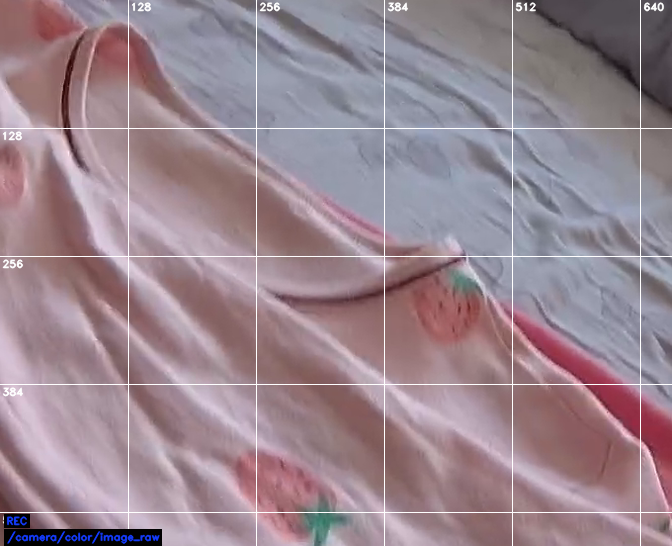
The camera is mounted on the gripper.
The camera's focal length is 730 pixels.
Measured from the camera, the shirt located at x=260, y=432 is 20.9 centimetres away.
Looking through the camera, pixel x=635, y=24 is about 66.5 centimetres away.
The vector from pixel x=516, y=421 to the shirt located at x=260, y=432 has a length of 10.2 centimetres.
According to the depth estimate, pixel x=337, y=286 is 27.0 centimetres from the camera.
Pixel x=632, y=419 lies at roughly 29.4 centimetres from the camera.
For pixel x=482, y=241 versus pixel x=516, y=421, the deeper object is pixel x=482, y=241.
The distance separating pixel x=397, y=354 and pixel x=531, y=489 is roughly 6.7 centimetres.
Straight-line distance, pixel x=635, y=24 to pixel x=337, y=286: 55.0 centimetres.
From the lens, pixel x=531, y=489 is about 22.1 centimetres away.
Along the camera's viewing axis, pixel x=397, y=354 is 25.8 centimetres out.
